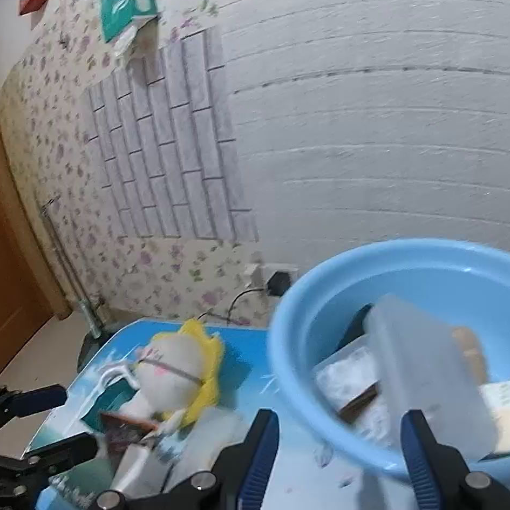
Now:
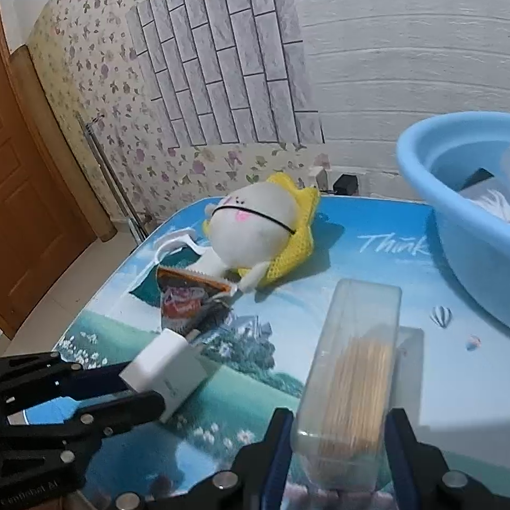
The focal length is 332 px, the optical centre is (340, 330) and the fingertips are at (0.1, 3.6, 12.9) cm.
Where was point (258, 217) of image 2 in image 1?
[172, 373]
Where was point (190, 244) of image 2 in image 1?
[126, 376]
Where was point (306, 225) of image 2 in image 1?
[213, 377]
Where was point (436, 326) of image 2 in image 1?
[315, 467]
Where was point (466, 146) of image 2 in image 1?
[349, 288]
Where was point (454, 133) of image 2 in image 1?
[336, 279]
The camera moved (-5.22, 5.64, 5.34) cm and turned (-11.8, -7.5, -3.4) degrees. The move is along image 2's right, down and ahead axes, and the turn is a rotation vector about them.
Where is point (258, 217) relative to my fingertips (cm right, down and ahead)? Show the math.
In image 1: (172, 373)
Lens distortion: too large to triangulate
Estimated depth ~ 23.0 cm
Right of the camera ~ -6.1 cm
Down from the camera ~ -8.4 cm
Offset = (right, down, depth) - fingertips = (-6.1, -8.4, 23.0) - (0.1, 3.6, 12.9) = (-6.2, -12.0, 10.1) cm
Between the fingers? no
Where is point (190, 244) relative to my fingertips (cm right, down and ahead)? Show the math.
In image 1: (126, 376)
Lens distortion: too large to triangulate
Estimated depth ~ 30.8 cm
Right of the camera ~ -15.5 cm
Down from the camera ~ -8.8 cm
Offset = (right, down, depth) - fingertips = (-15.5, -8.8, 30.8) - (0.1, 3.6, 12.9) = (-15.6, -12.4, 17.9) cm
Between the fingers? no
